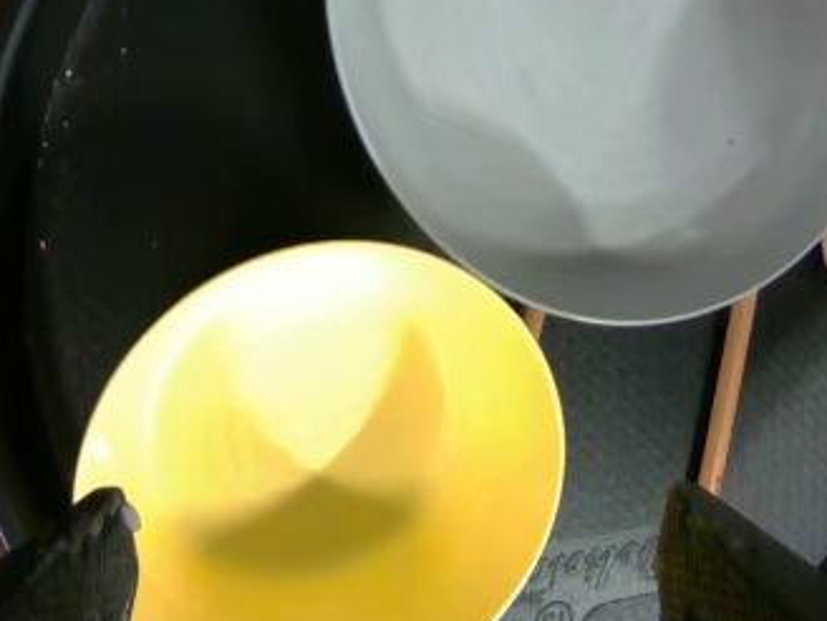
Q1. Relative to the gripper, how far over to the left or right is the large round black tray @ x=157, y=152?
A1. Left: 6.5 centimeters.

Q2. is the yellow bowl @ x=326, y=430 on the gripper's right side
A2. Nope.

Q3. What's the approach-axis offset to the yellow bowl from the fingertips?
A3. Approx. 12.0 centimeters.

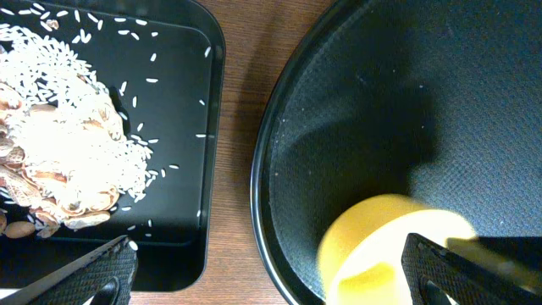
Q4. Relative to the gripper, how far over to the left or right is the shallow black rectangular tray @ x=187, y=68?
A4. Left: 5.7 centimeters.

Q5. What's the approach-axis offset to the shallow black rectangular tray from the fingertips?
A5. Approx. 12.3 centimeters.

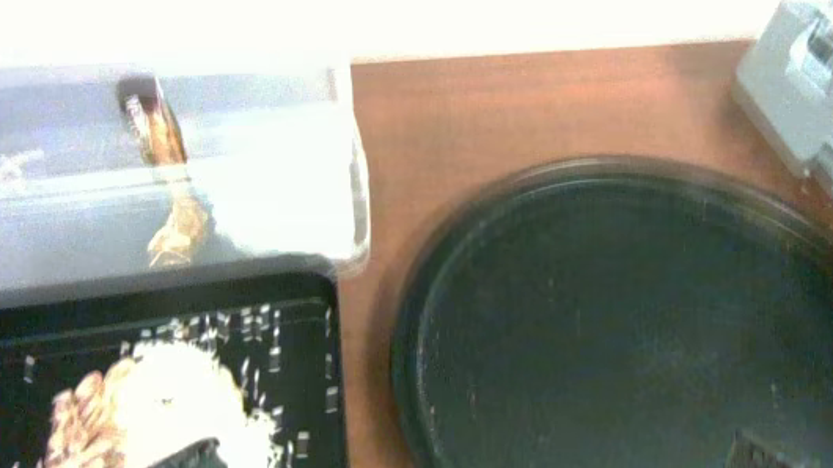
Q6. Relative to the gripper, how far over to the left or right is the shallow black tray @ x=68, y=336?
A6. Left: 27.1 centimeters.

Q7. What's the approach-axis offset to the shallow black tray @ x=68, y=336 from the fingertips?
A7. Approx. 21.2 centimeters.

